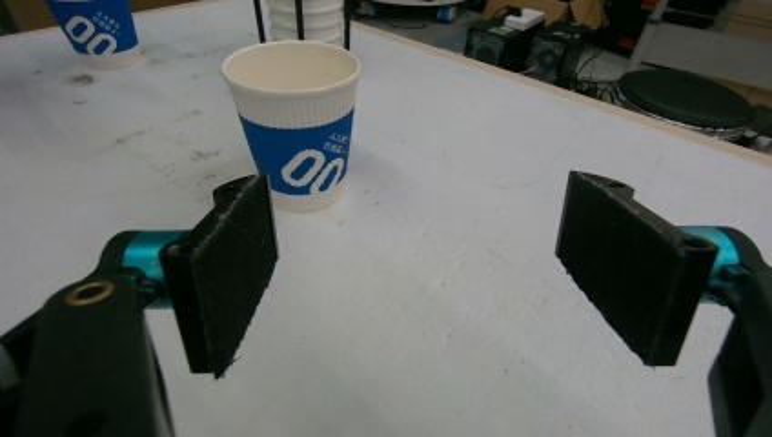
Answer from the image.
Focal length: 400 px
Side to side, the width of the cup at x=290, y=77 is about 6.4 cm.
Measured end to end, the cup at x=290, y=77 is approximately 11.0 cm.
